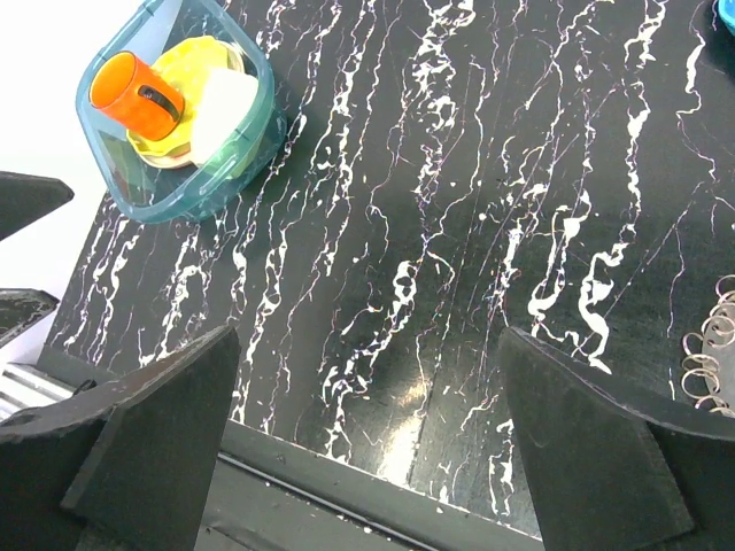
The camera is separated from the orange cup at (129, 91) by 22 in.
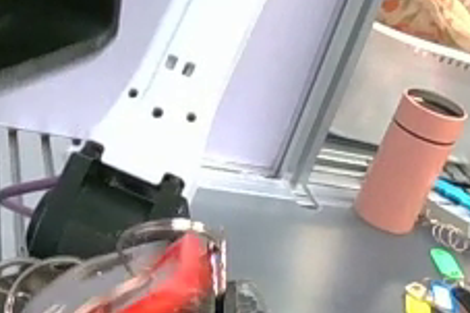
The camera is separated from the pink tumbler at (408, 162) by 31 in.
